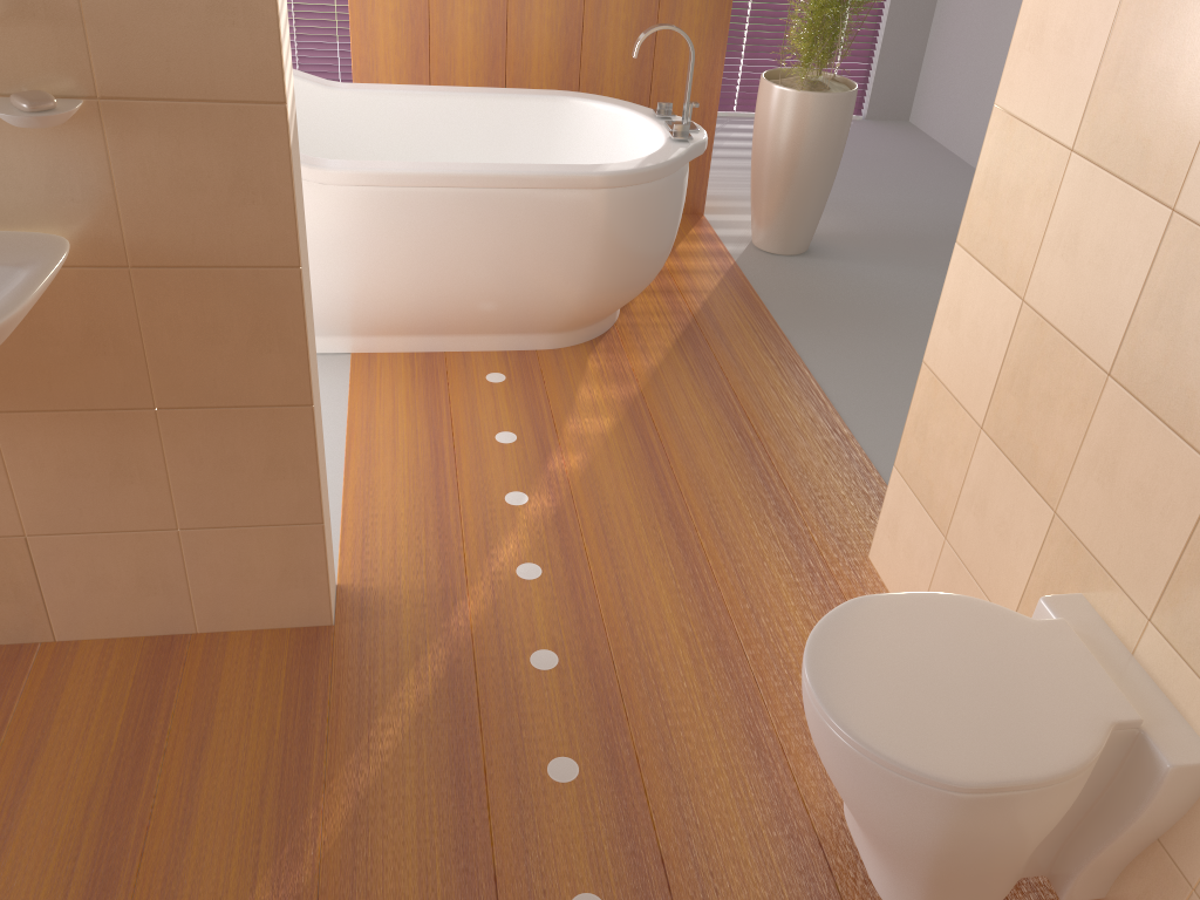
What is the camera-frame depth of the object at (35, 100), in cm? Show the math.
Edge pixels: (11, 102), (56, 100)
Real span across the view ≈ 6.4 cm
Span in the image = √((56 - 11)² + (102 - 100)²) = 45 px
Focal length ≈ 1040 px
Distance from the camera = focal length × real span / span in the image = 1040 × 6.4 / 45 = 147.9 cm
